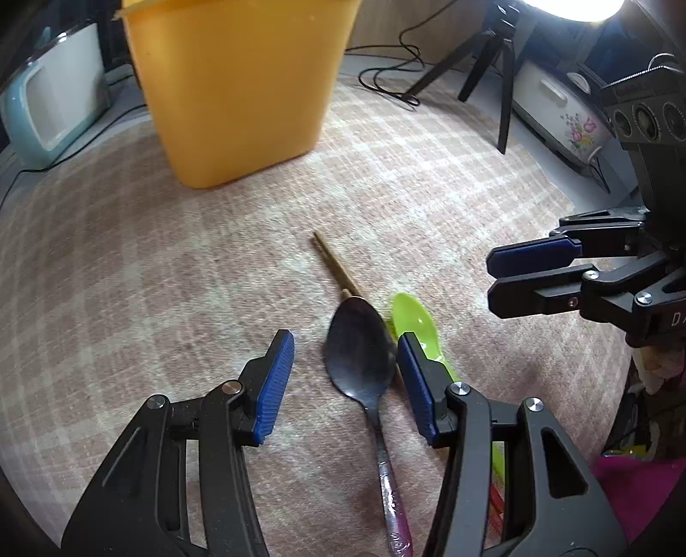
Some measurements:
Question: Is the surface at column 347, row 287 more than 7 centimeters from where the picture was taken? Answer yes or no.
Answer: Yes.

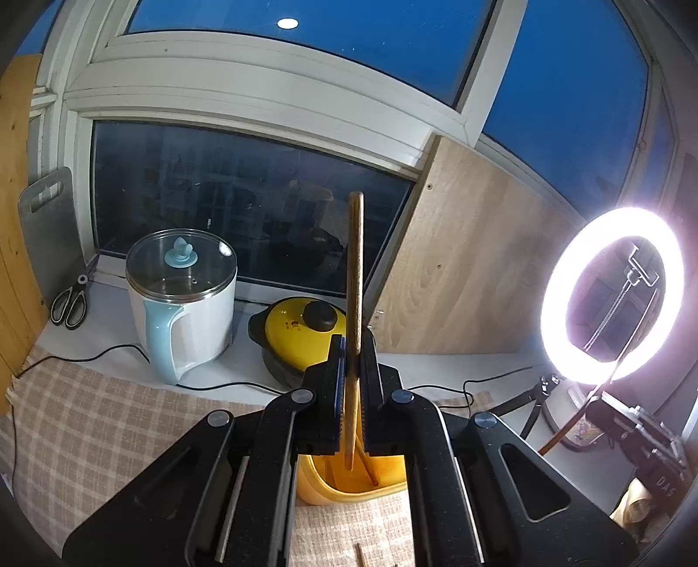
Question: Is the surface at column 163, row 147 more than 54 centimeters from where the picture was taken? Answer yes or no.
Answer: No.

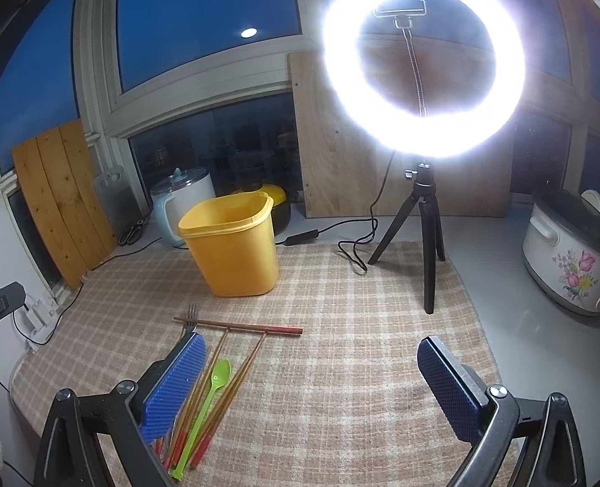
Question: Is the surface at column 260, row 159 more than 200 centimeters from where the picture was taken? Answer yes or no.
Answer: No.

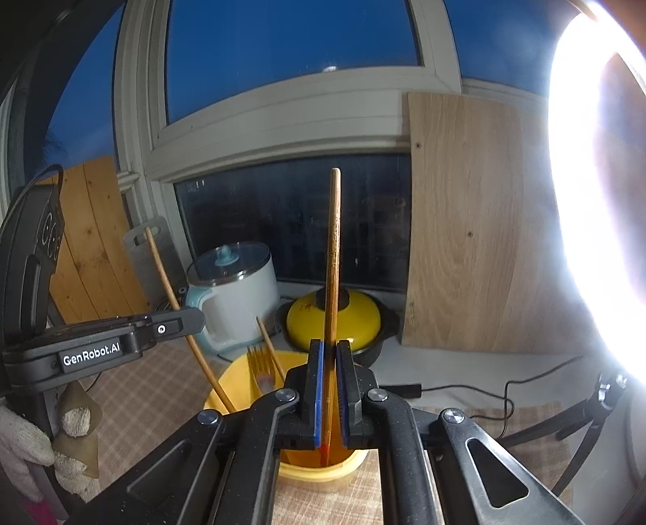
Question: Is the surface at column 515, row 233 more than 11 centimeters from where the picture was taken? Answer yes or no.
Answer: Yes.

